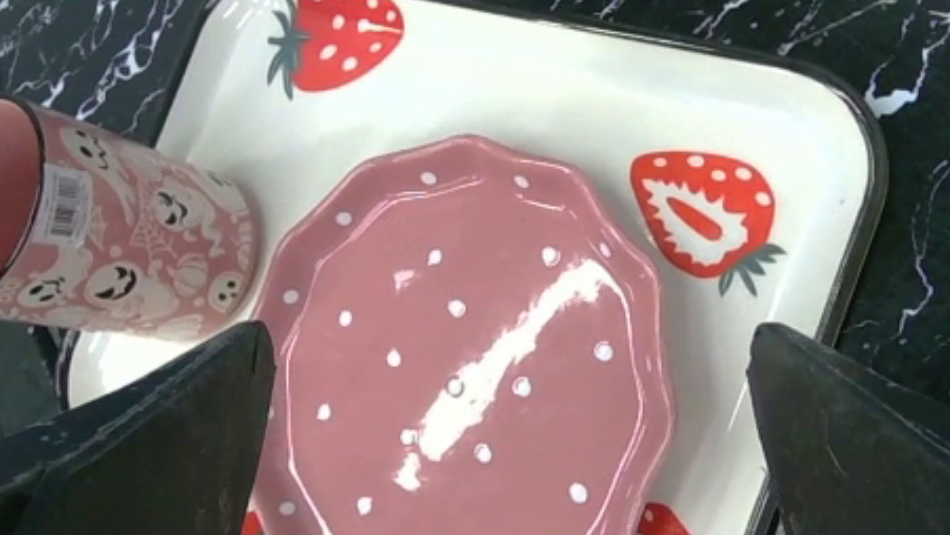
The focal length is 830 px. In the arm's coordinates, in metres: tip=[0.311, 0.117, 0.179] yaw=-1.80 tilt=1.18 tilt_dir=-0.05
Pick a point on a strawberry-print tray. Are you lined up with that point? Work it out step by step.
Strawberry-print tray: pixel (736, 163)
Spot straight below the gripper: (702, 402)
Gap right in the image ≈ 0.019 m
Gap up in the image ≈ 0.087 m
Image right, in the arm's axes = (cos(yaw), sin(yaw)) = (cos(-1.80), sin(-1.80)) = (-0.227, -0.974)
Image up, in the arm's axes = (-sin(yaw), cos(yaw)) = (0.974, -0.227)
Move = gap right · image right + gap up · image up = 0.019 · (-0.227, -0.974) + 0.087 · (0.974, -0.227) = (0.080, -0.038) m
Target = tip + move = (0.311, 0.117) + (0.080, -0.038) = (0.391, 0.079) m
Distance to move = √(0.080² + (-0.038)²) = 0.089 m
Lined up (within 0.02 m)? 0.089 ≥ 0.02, so no
